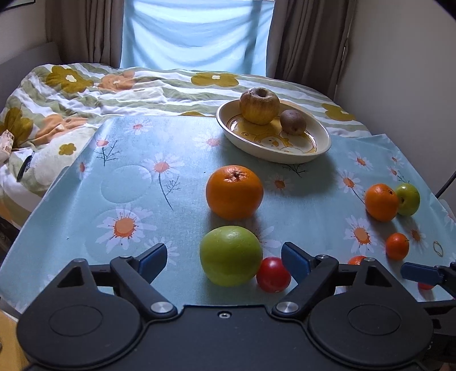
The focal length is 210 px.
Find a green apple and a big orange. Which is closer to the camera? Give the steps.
Green apple: pixel (230, 250), depth ≈ 15.0 cm
Big orange: pixel (233, 188), depth ≈ 20.2 cm
Compare the depths: 15.0 < 20.2
Closer: green apple
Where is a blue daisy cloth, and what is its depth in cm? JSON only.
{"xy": [132, 192], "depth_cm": 24.3}
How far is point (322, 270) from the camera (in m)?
0.085
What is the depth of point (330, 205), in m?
0.262
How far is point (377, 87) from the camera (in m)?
0.861
